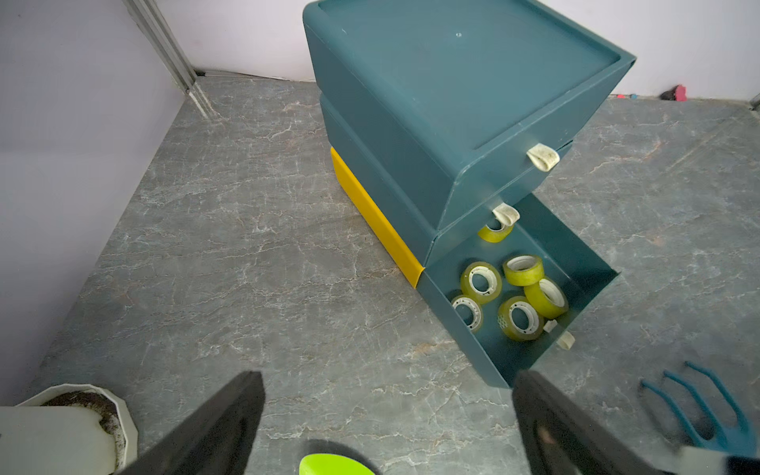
Before approaching the blue rake at x=699, y=403, how far must I move horizontally and vertically to be lined up?
A. 33.7 cm to the right, then 19.1 cm up
B. 33.7 cm to the right, then 19.1 cm down
C. 33.7 cm to the left, then 19.1 cm down
D. 33.7 cm to the left, then 19.1 cm up
=> B
How far does the hand need to go straight ahead to be even with the blue rake at x=699, y=403?
A. 7.8 cm
B. 5.3 cm
C. 16.8 cm
D. 11.4 cm
=> D
